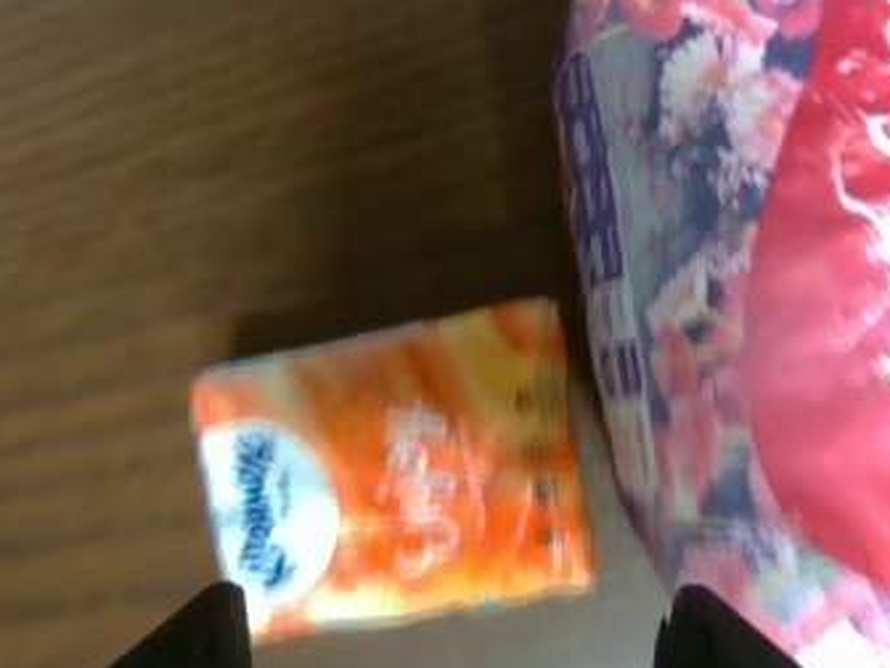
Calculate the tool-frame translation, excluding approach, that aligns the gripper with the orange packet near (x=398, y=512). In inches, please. left by 0.3, down by 1.1
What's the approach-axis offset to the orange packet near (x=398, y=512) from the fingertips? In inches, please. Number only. 2.3
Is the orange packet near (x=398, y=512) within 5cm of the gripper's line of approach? Yep
